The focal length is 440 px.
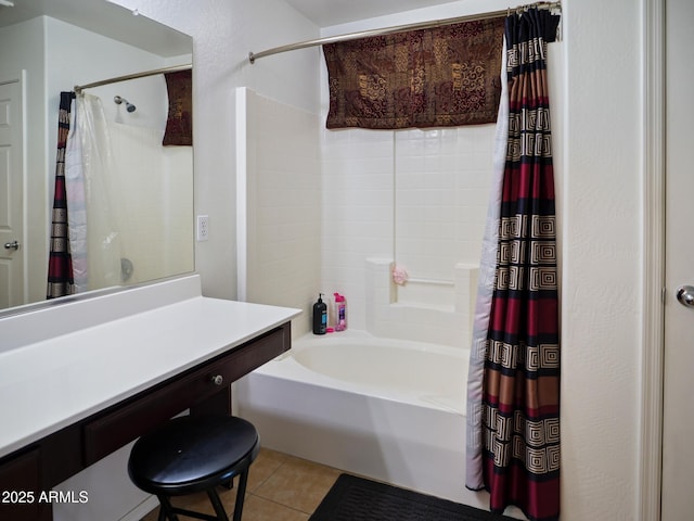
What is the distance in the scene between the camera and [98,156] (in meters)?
1.53

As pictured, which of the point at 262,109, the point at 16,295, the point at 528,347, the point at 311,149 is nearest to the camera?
the point at 16,295

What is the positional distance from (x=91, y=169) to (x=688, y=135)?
1962 millimetres

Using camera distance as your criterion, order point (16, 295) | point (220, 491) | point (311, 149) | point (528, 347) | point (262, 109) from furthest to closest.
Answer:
point (311, 149) > point (262, 109) > point (220, 491) > point (528, 347) > point (16, 295)

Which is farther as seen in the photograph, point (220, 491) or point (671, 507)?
point (220, 491)

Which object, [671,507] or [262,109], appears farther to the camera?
[262,109]

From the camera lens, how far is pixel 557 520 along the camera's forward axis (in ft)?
5.15

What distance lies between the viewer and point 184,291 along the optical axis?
185 cm

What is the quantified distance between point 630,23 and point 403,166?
141 centimetres

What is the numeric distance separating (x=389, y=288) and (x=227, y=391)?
1.23 metres

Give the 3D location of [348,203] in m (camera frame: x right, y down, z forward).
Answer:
(0.01, -0.37, 2.85)

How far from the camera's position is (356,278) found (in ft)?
9.37

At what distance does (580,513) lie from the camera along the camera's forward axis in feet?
5.06

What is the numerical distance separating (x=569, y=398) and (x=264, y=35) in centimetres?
223

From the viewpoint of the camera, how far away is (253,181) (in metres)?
2.19

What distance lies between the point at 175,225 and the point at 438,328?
1587 millimetres

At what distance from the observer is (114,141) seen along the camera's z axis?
5.21 feet

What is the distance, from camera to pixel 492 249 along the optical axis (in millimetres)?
1618

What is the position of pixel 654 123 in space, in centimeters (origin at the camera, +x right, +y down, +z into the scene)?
(98, -44, 139)

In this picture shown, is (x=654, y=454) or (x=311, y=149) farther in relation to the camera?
(x=311, y=149)

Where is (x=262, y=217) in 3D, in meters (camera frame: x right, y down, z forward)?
(-0.45, -0.23, 2.33)

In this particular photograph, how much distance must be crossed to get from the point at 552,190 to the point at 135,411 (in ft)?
4.75

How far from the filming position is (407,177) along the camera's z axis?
268cm
